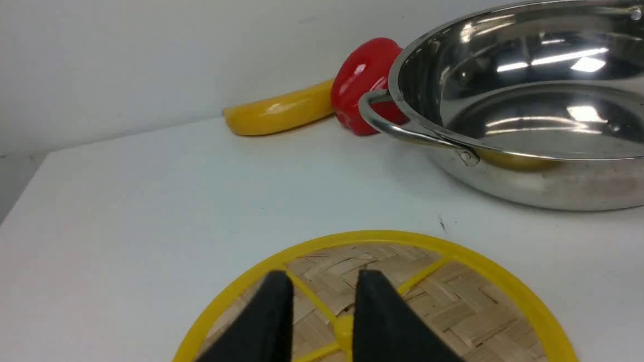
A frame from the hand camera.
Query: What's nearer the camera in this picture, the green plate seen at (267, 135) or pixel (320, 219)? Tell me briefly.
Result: No green plate in view, so I can't say.
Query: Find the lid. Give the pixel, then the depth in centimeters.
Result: (455, 308), 29.3 cm
